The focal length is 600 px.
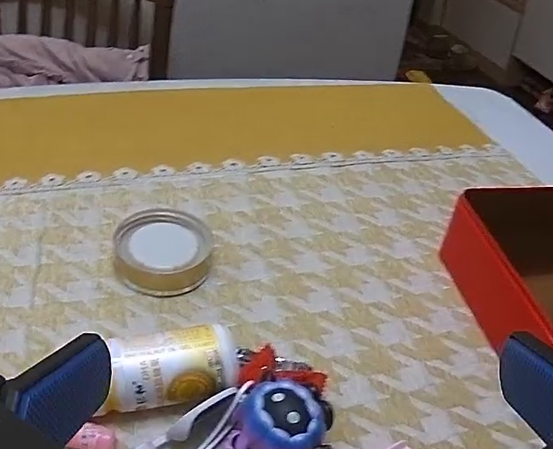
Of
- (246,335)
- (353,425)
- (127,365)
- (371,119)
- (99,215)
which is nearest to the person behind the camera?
(127,365)

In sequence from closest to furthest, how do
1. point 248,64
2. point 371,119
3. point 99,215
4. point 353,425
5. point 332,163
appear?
point 353,425
point 99,215
point 332,163
point 371,119
point 248,64

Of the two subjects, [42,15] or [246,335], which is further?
[42,15]

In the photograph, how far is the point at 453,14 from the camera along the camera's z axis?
313.4cm

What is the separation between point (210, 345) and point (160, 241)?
13.1 cm

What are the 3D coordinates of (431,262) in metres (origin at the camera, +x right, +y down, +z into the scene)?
(0.133, 0.033, 0.509)

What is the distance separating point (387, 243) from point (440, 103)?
0.33 m

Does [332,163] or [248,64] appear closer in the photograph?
[332,163]

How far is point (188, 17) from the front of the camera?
134.0 centimetres

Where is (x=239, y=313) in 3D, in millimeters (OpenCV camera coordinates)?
(-27, 65, 437)

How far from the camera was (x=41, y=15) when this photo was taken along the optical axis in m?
1.19

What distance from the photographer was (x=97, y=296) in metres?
0.43

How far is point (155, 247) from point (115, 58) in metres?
0.69

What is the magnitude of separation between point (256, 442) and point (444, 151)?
1.481ft

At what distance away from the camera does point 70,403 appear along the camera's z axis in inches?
4.57

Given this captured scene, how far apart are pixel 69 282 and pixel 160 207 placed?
9.7cm

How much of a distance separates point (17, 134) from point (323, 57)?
1077 mm

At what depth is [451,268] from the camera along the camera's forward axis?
494 mm

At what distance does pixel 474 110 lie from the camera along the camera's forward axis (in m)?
0.77

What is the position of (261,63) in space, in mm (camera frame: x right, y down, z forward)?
(-40, -401, 1480)

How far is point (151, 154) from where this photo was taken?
0.58m

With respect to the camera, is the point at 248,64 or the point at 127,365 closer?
the point at 127,365

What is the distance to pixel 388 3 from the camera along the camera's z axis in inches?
58.89
